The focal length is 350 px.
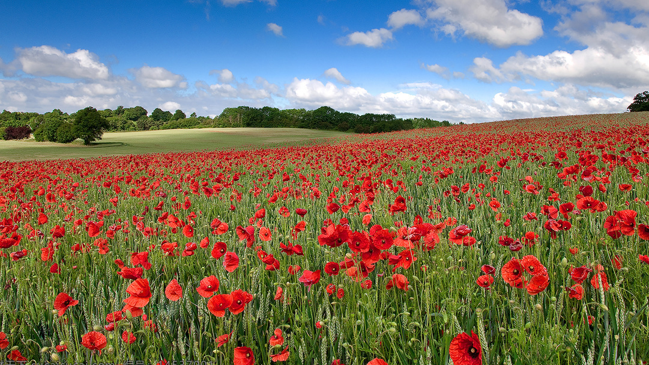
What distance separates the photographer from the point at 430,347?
1.60 meters

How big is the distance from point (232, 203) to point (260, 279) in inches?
116

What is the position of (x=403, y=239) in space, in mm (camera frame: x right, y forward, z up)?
(394, 1759, -284)

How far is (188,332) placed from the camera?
6.57ft

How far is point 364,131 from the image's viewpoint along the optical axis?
2907 inches

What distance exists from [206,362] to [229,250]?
1367 mm

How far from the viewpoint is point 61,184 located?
6866 millimetres

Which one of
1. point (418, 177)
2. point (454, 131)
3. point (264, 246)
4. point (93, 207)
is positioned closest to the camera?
point (264, 246)

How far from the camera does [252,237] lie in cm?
209

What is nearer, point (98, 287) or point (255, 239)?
point (98, 287)

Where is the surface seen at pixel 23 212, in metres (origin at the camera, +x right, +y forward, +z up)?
(-3.63, 4.41, -0.36)

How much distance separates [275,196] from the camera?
12.6 feet

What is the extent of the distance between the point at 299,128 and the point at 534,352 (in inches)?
2587

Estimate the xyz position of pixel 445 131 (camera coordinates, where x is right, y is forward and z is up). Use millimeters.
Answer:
(9563, 27613, 3988)

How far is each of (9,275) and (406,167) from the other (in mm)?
6472

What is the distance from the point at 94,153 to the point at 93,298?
29.7 meters

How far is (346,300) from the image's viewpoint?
1.92m

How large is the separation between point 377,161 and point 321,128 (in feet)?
238

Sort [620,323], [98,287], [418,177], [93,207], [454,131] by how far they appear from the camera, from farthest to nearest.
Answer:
[454,131]
[418,177]
[93,207]
[98,287]
[620,323]

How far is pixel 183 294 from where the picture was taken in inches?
87.2

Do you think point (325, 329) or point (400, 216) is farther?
point (400, 216)

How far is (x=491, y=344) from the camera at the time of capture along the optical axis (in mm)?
1732

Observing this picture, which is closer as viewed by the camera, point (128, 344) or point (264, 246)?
point (128, 344)
